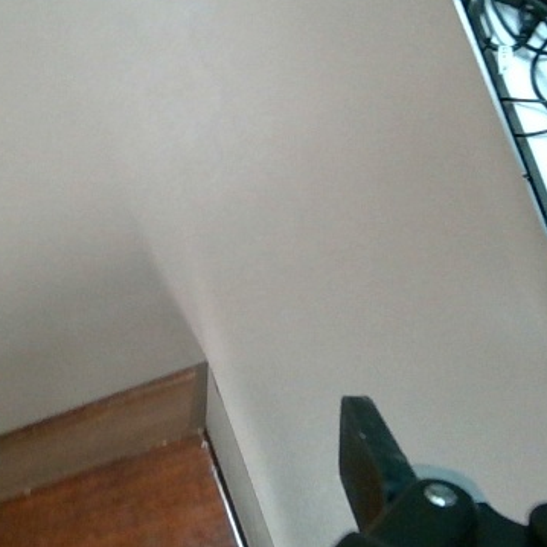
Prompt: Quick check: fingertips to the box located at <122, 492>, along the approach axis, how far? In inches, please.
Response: 6.9 inches

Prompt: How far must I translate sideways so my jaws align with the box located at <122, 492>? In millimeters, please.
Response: 38 millimeters left

